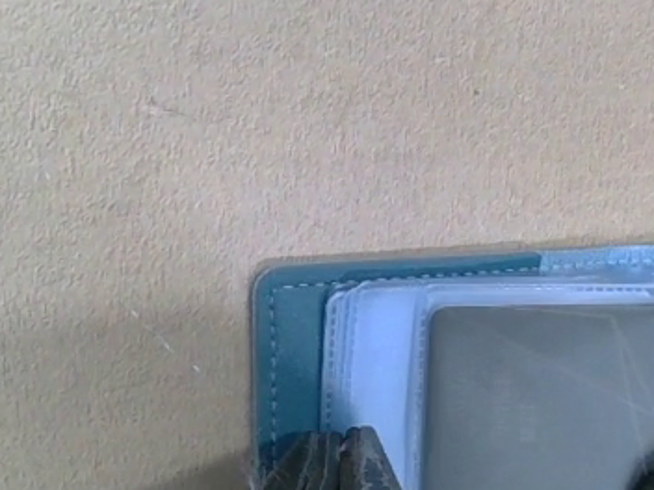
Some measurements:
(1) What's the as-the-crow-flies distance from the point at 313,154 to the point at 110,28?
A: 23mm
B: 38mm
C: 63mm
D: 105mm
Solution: B
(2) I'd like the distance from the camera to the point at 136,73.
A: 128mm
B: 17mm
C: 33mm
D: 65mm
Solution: A
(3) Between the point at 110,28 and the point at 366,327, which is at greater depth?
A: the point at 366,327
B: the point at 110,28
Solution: A
